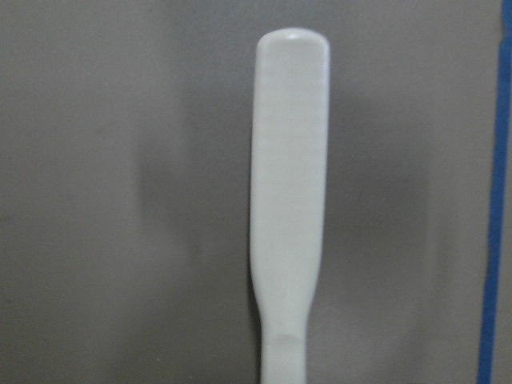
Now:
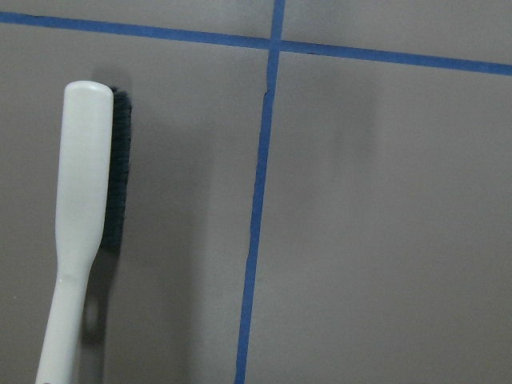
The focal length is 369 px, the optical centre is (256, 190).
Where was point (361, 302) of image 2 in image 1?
out of view
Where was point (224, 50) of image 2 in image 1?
out of view
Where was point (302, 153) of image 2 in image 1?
out of view
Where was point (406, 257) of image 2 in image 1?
out of view
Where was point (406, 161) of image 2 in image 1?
out of view
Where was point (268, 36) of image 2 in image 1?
out of view
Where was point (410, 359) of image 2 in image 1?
out of view
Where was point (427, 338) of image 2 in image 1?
out of view
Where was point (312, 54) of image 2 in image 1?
out of view
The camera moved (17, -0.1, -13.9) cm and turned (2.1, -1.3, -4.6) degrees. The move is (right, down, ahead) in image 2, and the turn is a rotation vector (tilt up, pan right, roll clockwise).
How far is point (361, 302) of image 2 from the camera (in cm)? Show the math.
Same point in image 1: out of view, so can't triangulate
Depth by eye ~ 37.0 cm
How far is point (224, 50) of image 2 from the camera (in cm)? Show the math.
Same point in image 1: out of view, so can't triangulate
Depth by eye ~ 35.3 cm
